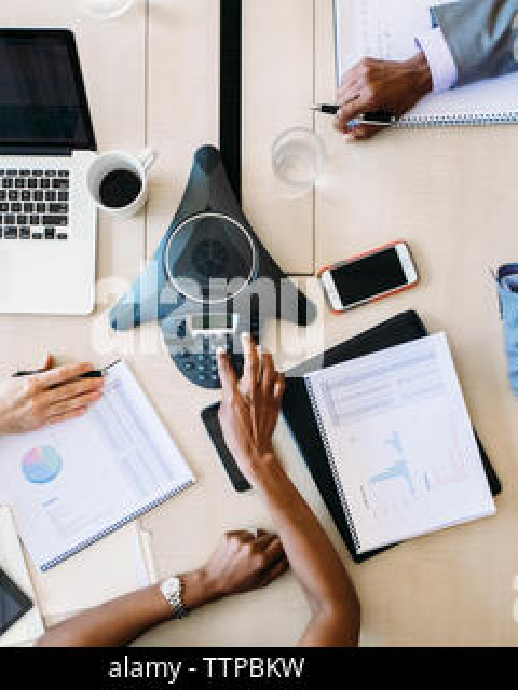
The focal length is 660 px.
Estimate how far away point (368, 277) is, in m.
0.969
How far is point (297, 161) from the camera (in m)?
0.983
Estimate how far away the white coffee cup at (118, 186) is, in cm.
91.5
